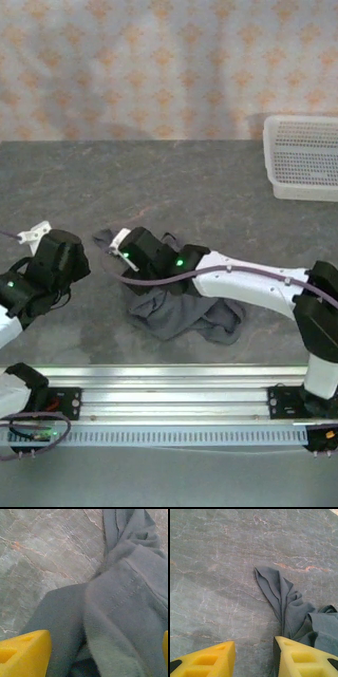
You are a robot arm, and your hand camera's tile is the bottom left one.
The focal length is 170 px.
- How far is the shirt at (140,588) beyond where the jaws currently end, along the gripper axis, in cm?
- 3.1 centimeters
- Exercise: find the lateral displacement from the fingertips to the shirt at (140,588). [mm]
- right by 22 millimeters
